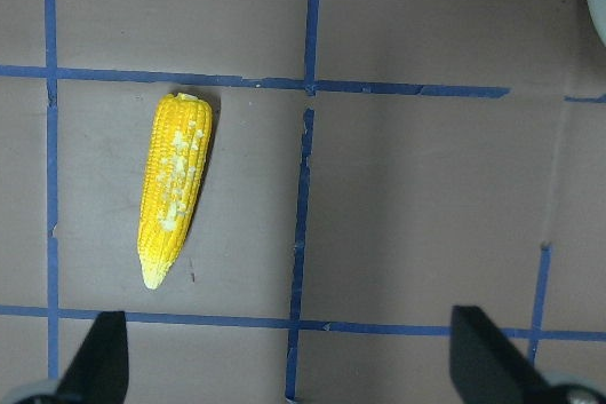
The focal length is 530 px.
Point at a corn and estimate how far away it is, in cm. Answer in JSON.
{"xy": [183, 118], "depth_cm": 45.3}
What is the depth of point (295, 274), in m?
0.517
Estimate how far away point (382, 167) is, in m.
0.499
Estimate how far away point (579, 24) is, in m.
0.476
